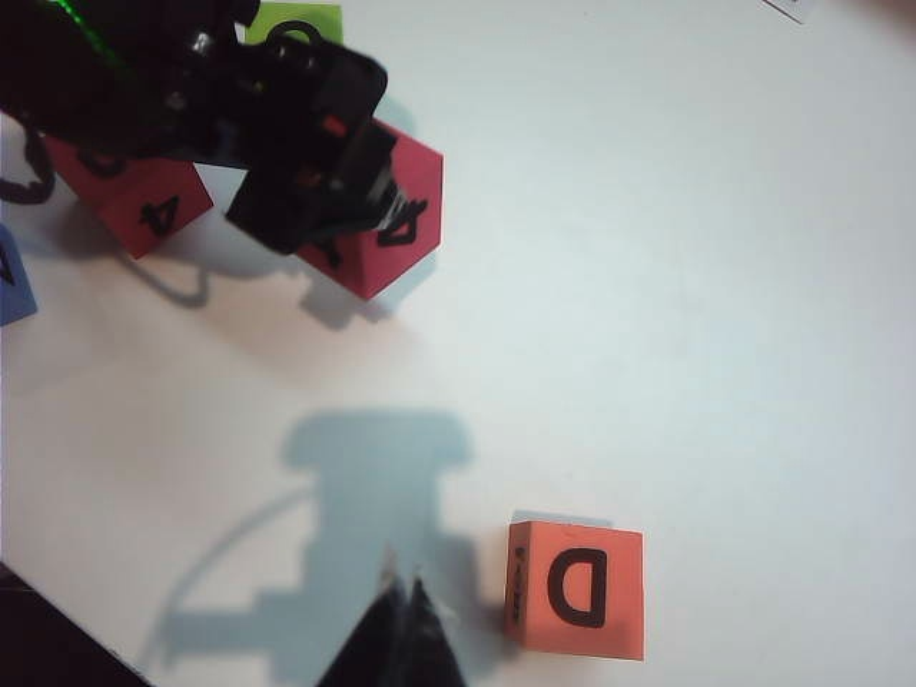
Depth-wise, along the approach, the red block at (145,199) lies in front of the fingers by 24.0 cm.
In the wrist camera view, aligning the jaws with the lime-green block at (332,27) takes a move of 6.8 cm left and 4.2 cm up.
To be in line with the orange block at (574,576), the fingertips should slide 5.2 cm right.
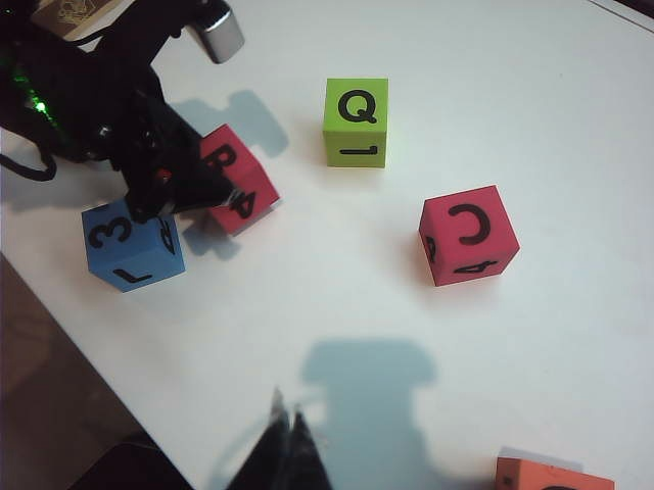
Depth-wise, along the approach, the orange block at (516,474) lies in front of the fingers by 9.5 cm.
To be in line with the lime-green cube at (355,123), the fingertips should slide 2.0 cm right.
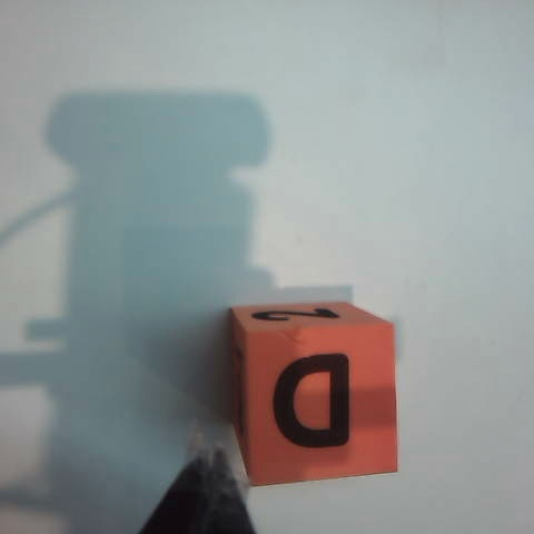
Depth-wise, along the approach, the orange block at (312,364) lies in front of the fingers by 6.3 cm.
To be in line with the orange block at (312,364), the fingertips should slide 2.6 cm right.
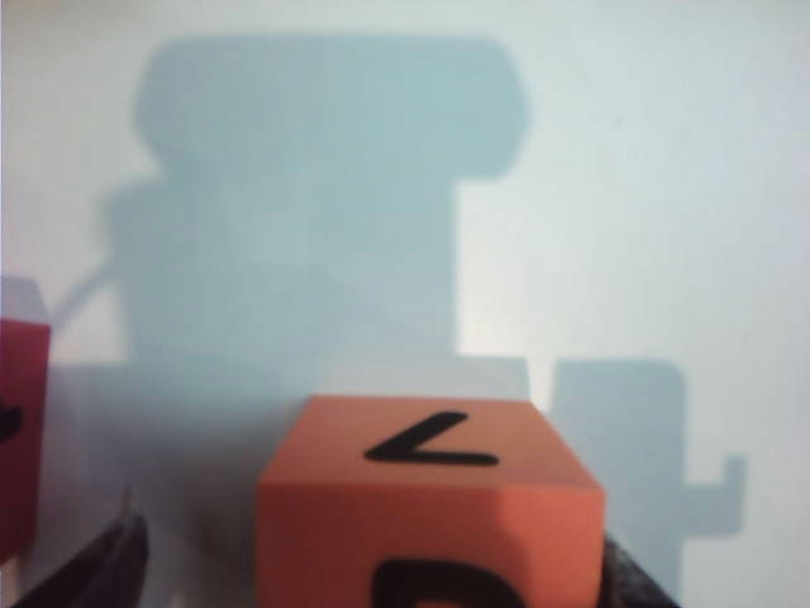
Depth-wise, along the approach, the red block at (23,336) lies in front of the fingers by 3.5 cm.
To be in line with the yellow-orange block at (398,500), the fingertips should slide 0.7 cm right.
